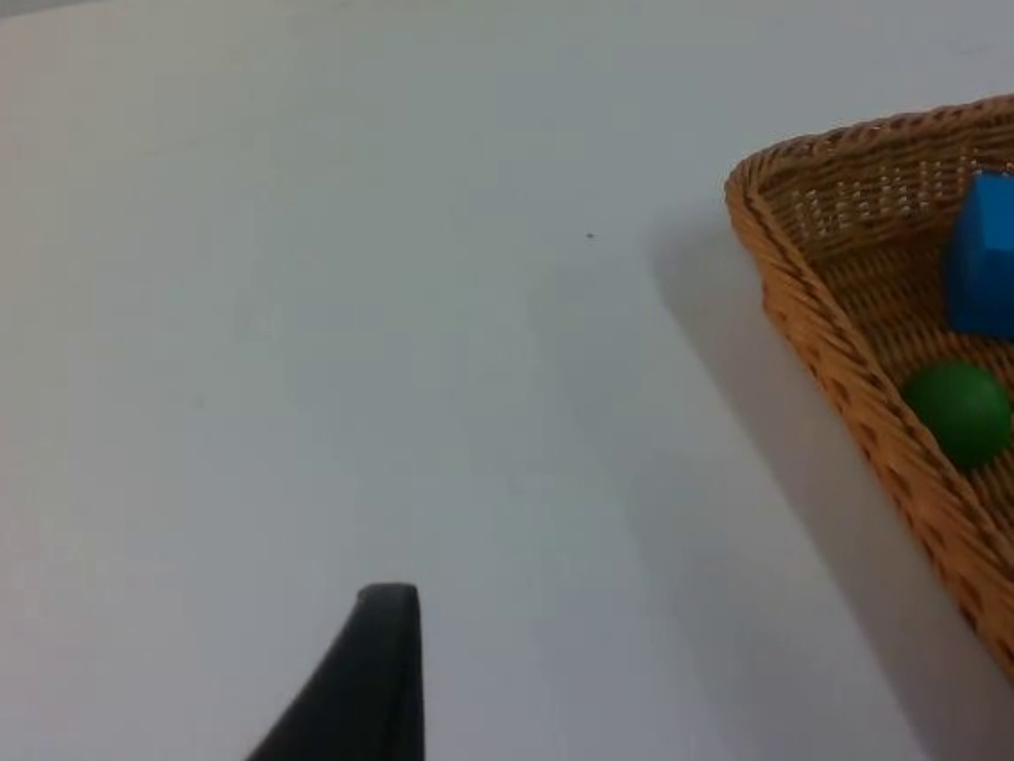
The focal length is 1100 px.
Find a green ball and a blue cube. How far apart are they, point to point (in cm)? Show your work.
Green ball: at (955, 398), depth ~ 42.8 cm
Blue cube: at (980, 251), depth ~ 46.5 cm
Difference across the image ~ 6.6 cm
Depth difference = 46.5 - 42.8 = 3.7 cm
Distance = sqrt(difference across the image**2 + depth difference**2) = sqrt(6.6**2 + 3.7**2) = 7.6 cm
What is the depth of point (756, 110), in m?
0.628
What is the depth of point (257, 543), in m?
0.453
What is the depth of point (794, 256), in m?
0.459
